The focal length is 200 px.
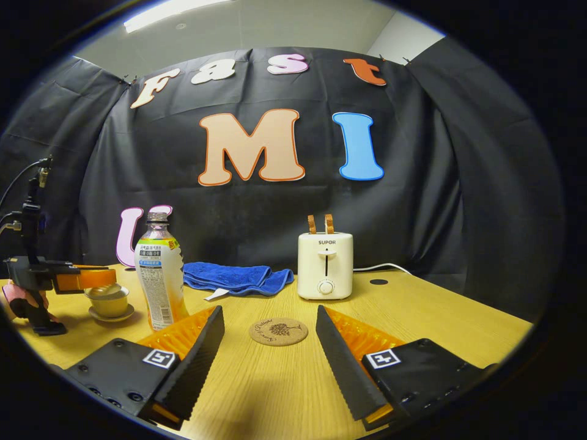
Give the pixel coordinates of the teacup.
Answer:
[109,304]

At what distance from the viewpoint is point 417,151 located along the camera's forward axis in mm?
742

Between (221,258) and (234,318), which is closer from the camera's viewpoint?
(234,318)

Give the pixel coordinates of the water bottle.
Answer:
[161, 278]

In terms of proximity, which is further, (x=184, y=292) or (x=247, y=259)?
(x=247, y=259)

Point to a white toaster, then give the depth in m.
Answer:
(324, 265), 0.465 m

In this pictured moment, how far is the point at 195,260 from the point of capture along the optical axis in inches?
31.44

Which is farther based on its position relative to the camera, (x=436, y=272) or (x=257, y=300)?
(x=436, y=272)

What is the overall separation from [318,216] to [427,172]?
1.959 feet

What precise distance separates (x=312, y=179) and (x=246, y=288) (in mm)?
523

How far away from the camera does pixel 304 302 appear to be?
456mm

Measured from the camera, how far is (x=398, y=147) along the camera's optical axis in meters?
0.762

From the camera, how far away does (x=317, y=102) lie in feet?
2.466

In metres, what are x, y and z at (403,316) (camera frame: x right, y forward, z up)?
(0.247, 0.332, -0.235)

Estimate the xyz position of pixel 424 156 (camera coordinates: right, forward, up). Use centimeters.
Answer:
(63.3, 74.6, 34.3)

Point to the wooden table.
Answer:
(433, 318)

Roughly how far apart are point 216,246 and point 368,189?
71.2cm

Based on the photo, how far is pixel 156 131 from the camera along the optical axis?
0.754 meters

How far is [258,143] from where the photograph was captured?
0.733 metres

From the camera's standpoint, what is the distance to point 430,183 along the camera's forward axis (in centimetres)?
75.0

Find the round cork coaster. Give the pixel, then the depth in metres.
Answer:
[278, 331], 0.301 metres

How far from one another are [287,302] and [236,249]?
0.416 meters
